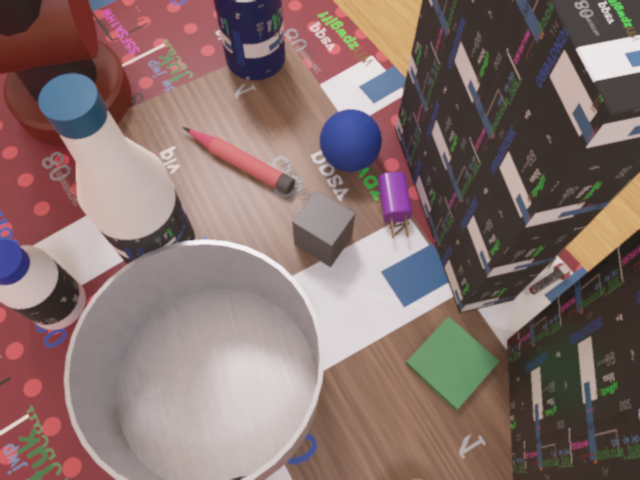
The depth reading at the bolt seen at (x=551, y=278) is 50 centimetres.
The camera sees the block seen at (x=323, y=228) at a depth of 48 centimetres.
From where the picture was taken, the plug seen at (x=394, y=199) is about 52 centimetres away.
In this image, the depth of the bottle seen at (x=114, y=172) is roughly 35 centimetres.
